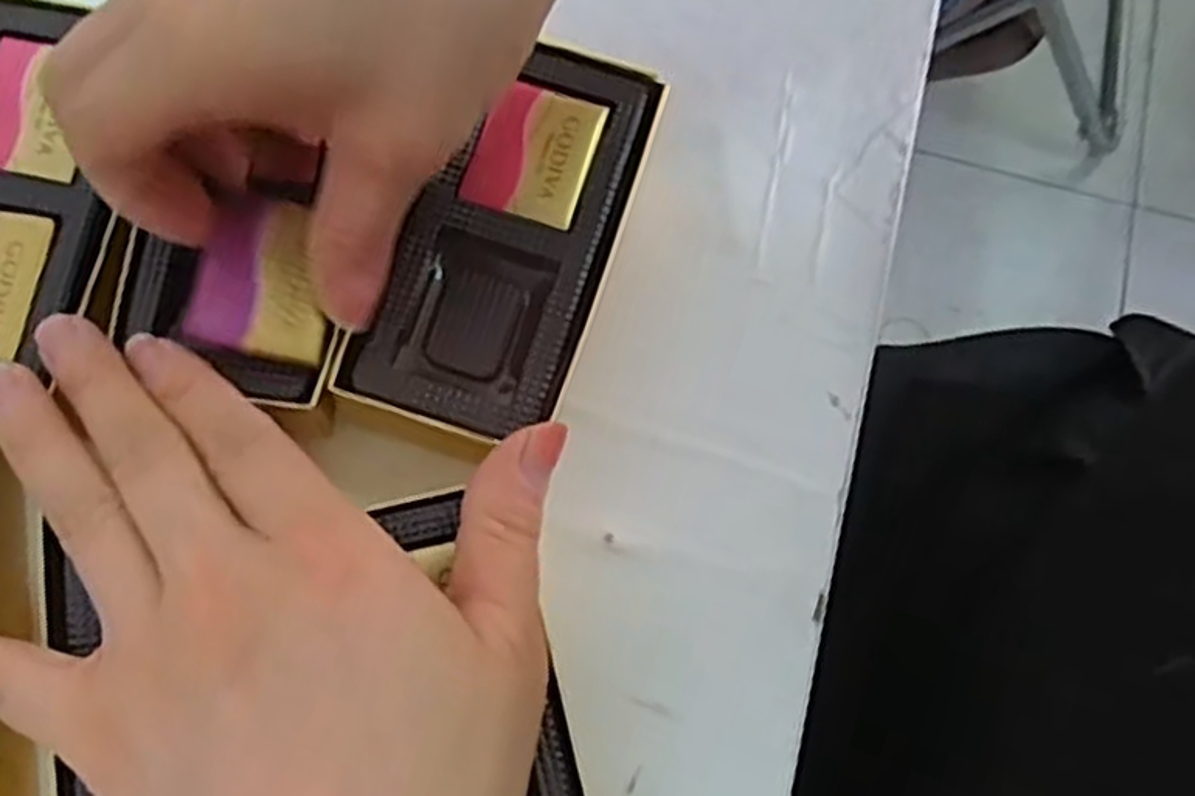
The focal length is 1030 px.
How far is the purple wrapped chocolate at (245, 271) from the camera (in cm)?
25.5
